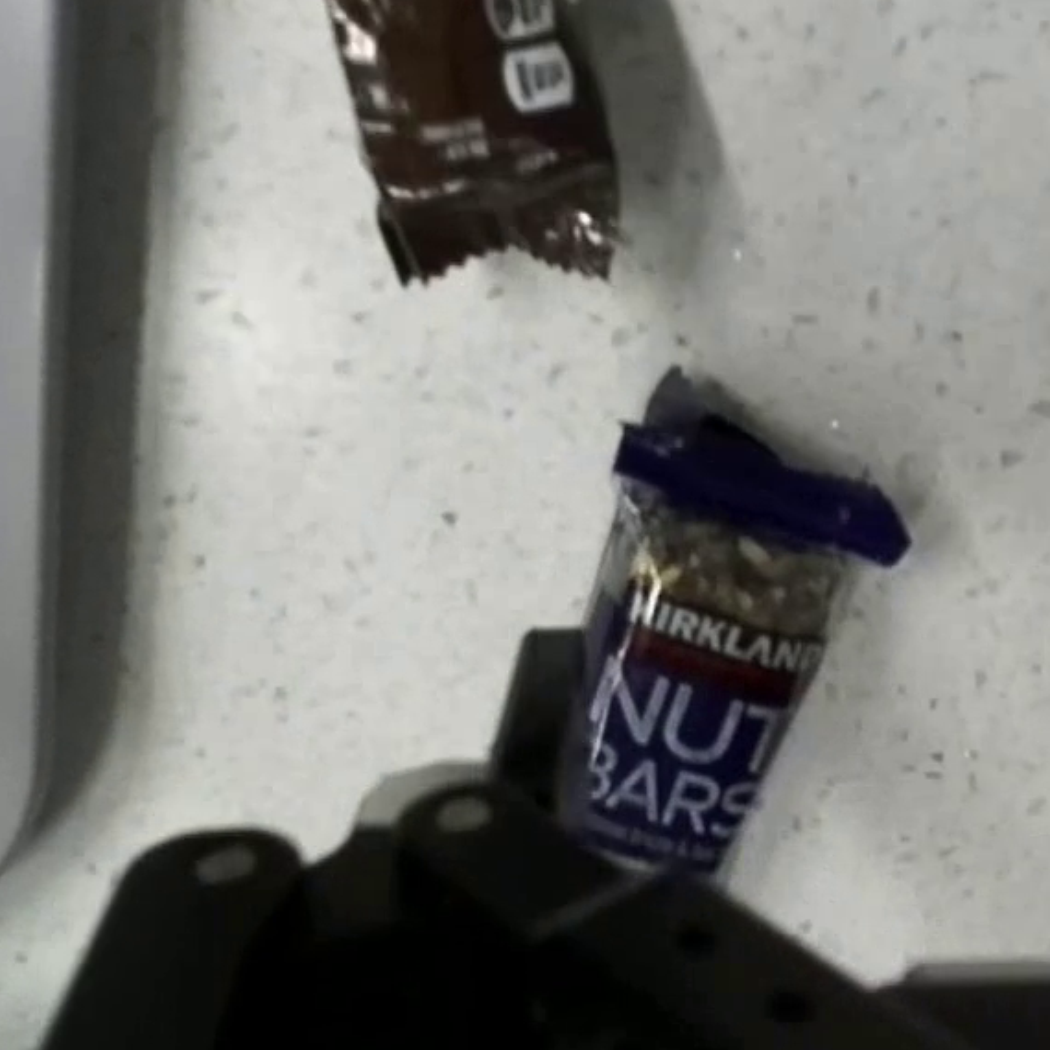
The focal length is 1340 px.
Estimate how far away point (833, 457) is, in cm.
21.0
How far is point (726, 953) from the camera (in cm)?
8.8
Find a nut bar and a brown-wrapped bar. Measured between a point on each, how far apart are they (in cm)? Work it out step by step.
Nut bar: pixel (702, 686), depth ≈ 20.3 cm
Brown-wrapped bar: pixel (474, 76), depth ≈ 17.0 cm
Difference in the image plane ≈ 8.6 cm
Depth difference = 20.3 − 17.0 = 3.3 cm
Total distance = √(difference in the image plane² + depth difference²) = √(8.6² + 3.3²) = 9.2 cm
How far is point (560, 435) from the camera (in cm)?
20.7
